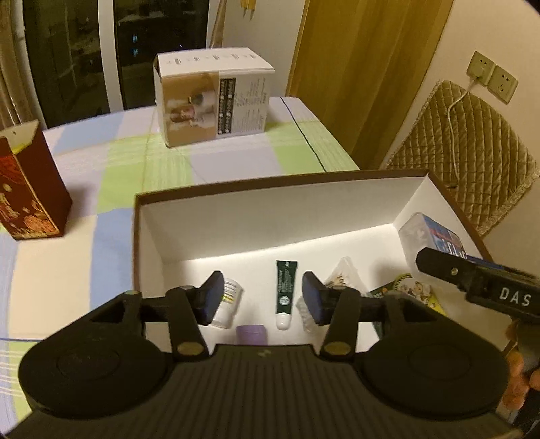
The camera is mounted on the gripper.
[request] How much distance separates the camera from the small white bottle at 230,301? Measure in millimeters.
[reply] 236 mm
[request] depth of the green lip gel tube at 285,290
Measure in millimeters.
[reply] 266 mm
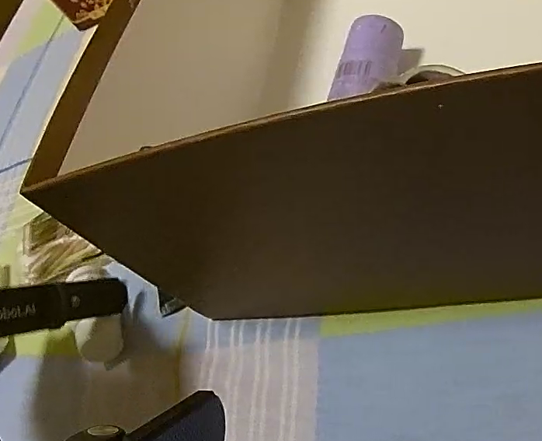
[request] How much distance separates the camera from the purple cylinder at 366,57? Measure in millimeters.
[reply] 273 mm
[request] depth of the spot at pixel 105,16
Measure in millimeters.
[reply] 237 mm
